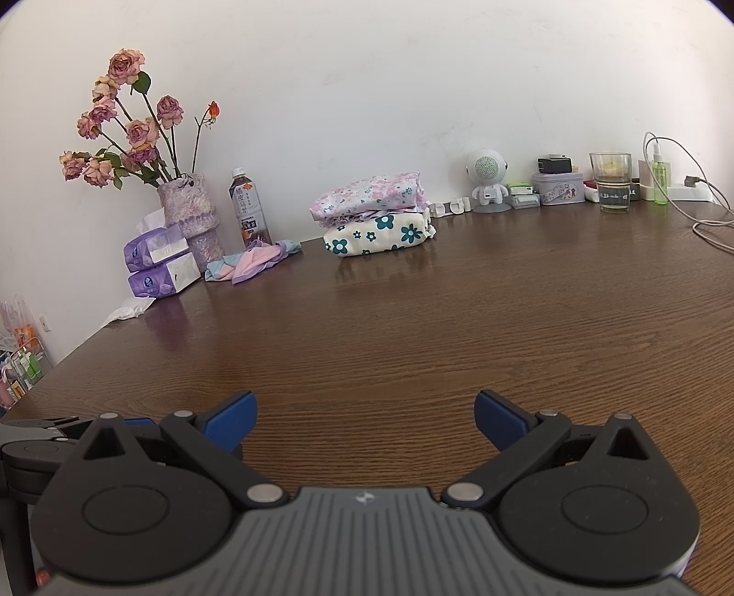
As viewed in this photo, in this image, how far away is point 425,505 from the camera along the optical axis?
0.166ft

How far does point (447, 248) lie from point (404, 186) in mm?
114

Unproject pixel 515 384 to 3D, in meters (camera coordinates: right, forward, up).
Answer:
(0.092, 0.195, -0.046)

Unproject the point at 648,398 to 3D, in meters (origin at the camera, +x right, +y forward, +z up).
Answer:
(0.163, 0.144, -0.052)

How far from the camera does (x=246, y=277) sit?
57.9 cm

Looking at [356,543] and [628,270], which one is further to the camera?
[628,270]

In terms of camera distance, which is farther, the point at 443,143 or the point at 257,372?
the point at 443,143

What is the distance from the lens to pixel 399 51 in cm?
58.4

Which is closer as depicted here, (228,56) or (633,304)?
(633,304)

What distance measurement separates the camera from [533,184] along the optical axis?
24.89 inches

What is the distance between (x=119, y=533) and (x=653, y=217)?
0.685 metres

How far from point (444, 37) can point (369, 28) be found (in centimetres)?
16.5

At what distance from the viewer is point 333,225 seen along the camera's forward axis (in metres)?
0.551

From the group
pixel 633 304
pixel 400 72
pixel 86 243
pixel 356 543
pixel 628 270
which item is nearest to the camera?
pixel 356 543

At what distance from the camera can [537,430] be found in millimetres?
74

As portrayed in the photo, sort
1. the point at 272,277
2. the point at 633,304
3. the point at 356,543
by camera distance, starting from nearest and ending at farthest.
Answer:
the point at 356,543 → the point at 633,304 → the point at 272,277

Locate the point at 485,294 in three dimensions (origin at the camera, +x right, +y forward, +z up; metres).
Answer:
(0.114, 0.319, 0.015)

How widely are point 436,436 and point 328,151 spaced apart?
27.06 inches

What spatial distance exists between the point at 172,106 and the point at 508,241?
69.6 centimetres

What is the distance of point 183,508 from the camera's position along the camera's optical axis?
0.147ft

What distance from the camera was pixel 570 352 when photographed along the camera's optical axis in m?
0.206

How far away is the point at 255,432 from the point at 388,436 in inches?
3.57

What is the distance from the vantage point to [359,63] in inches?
23.95
